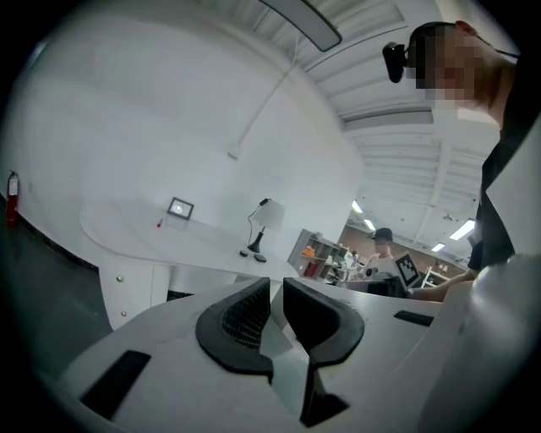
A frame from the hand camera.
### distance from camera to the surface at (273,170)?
Roughly 1.098 metres

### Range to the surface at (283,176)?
Roughly 1.167 metres

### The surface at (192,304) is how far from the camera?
Roughly 0.062 metres

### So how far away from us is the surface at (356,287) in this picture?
Roughly 0.162 metres

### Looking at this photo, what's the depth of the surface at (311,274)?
Roughly 1.740 metres

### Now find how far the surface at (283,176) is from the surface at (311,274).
Roughly 1.436 metres

